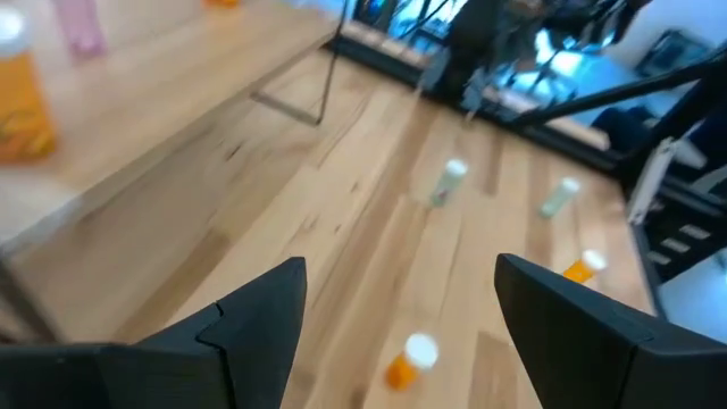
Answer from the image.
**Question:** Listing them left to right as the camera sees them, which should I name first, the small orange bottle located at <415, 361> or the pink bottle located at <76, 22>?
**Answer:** the pink bottle

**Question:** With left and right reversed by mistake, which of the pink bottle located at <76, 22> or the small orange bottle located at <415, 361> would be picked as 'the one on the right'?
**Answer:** the pink bottle

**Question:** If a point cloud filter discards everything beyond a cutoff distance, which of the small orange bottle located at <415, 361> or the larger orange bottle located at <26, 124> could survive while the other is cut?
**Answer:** the larger orange bottle

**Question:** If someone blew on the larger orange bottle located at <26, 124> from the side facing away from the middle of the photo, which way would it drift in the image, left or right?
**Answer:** right

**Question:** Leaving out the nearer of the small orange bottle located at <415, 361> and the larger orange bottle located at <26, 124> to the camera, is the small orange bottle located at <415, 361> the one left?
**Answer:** yes

